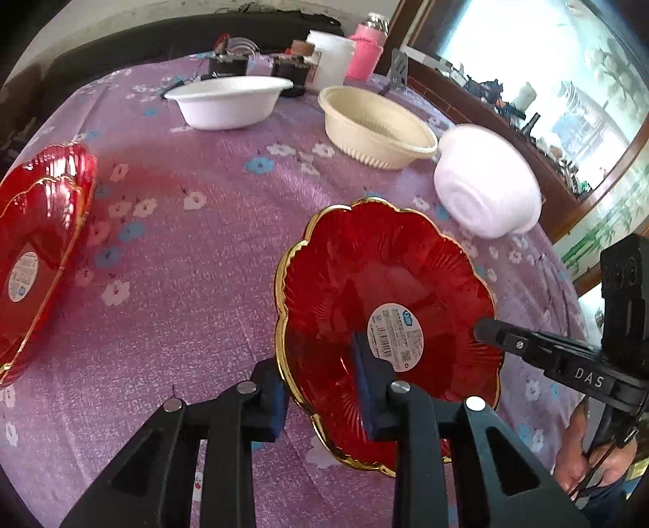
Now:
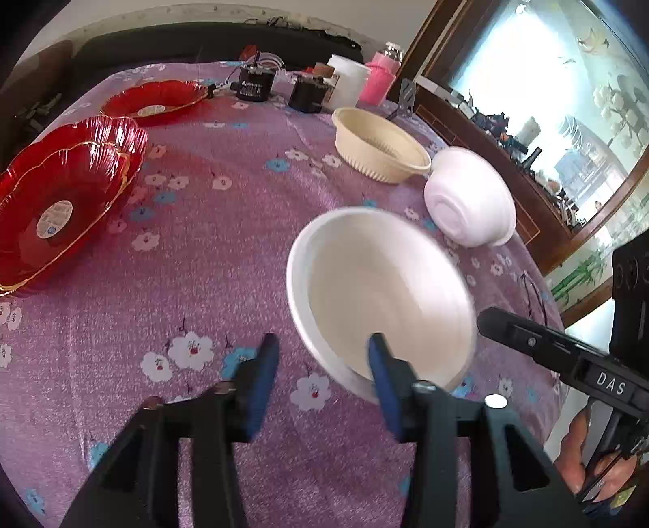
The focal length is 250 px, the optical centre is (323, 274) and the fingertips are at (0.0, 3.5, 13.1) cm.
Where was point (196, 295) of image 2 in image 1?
[181, 354]
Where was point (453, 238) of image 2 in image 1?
[471, 229]
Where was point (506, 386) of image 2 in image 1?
[533, 388]
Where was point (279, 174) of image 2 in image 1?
[263, 176]
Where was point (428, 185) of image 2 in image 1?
[438, 170]
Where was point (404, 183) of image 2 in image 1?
[408, 168]
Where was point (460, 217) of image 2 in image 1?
[480, 206]
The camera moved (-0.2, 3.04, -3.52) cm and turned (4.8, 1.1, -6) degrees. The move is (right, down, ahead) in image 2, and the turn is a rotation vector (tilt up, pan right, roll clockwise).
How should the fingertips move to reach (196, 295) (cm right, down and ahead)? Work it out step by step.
Same point in image 1: (181, 354)
Lens distortion: too large to triangulate
Estimated depth ≈ 14.1 cm
Right of the camera ≈ -7.9 cm
Down from the camera ≈ 1.3 cm
From the fingertips = (right, down, depth) − fingertips = (-7.9, 1.3, 14.1) − (0.0, 3.5, 13.1) = (-7.9, -2.2, 1.0) cm
If I closed now, would that point be between the fingertips? no
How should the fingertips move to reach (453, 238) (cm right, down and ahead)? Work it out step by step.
Same point in image 1: (471, 229)
Lens distortion: noticeable, but triangulation still works here
Corrected for the turn = (471, 229) rotated by (-4.8, -1.1, 6) degrees = (466, 266)
Shift in y = 266 − 238 = 28 px
Pixels from centre = 266 − 274 = -8 px
Depth = (focal length × move down − pixels from centre × move ahead) ÷ shift = (250 × 3.04 − (-8) × (-3.52)) ÷ 28 = (760 − 28.16) ÷ 28 = 731.84 ÷ 28 = 26.1 cm
Right of the camera ≈ 15.0 cm
Down from the camera ≈ -4.1 cm
From the fingertips = (right, down, depth) − fingertips = (15.0, -4.1, 26.1) − (0.0, 3.5, 13.1) = (15.0, -7.6, 13.0) cm
If I closed now, would that point be between the fingertips? no
